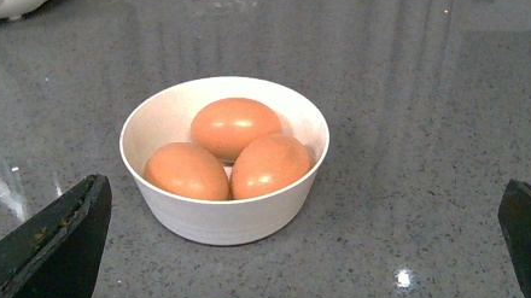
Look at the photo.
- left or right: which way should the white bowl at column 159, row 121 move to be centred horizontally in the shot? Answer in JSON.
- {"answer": "right"}
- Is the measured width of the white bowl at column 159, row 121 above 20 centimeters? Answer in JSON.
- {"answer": false}
